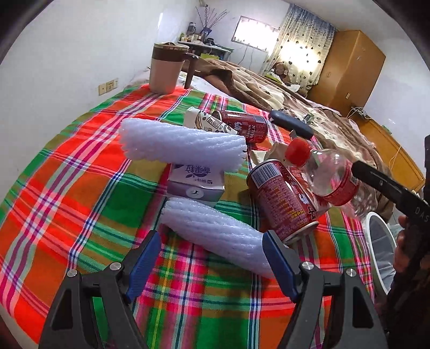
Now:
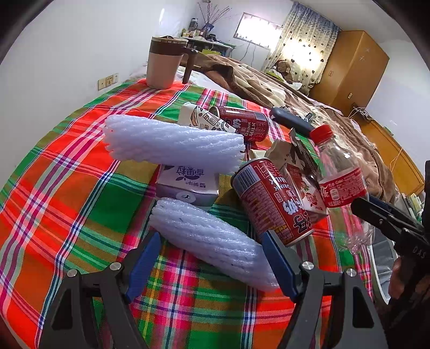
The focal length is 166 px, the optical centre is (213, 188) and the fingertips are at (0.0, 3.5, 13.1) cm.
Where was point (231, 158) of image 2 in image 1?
[234, 157]
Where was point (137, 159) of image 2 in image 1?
[149, 158]
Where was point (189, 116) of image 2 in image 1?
[193, 120]
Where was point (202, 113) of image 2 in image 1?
[206, 117]
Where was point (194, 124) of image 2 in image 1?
[199, 128]
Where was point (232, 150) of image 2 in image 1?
[236, 150]
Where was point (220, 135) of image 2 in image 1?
[224, 136]
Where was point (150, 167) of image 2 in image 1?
[160, 166]
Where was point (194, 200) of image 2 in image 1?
[202, 195]
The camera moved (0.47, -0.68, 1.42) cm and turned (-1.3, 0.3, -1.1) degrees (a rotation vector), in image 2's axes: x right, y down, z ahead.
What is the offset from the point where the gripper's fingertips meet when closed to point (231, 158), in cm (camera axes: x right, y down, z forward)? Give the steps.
In image 1: (234, 157)
Lens distortion: small
Without the rotation = (234, 157) rotated by (1.3, -0.3, 1.1) degrees = (234, 154)
Disparity in y = 154 − 158 = -4 px, too small to triangulate
Depth by eye ≈ 12.6 cm
Right of the camera = (x − centre x) × depth ÷ focal length = (231 − 213) × 12.6 ÷ 166 = 1.4 cm
Down from the camera = (y − centre y) × depth ÷ focal length = (158 − 188) × 12.6 ÷ 166 = -2.3 cm
From the fingertips = (right, down, depth) − fingertips = (1.4, -2.3, 12.6) − (0.0, 3.5, 13.1) = (1.4, -5.8, -0.5) cm
Between the fingers? no
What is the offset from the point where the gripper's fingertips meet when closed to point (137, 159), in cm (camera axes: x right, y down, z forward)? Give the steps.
In image 1: (149, 158)
Lens distortion: too large to triangulate
Depth by eye ≈ 11.4 cm
Right of the camera ≈ -5.7 cm
Down from the camera ≈ -2.2 cm
From the fingertips = (right, down, depth) − fingertips = (-5.7, -2.2, 11.4) − (0.0, 3.5, 13.1) = (-5.7, -5.7, -1.7) cm
Between the fingers? no
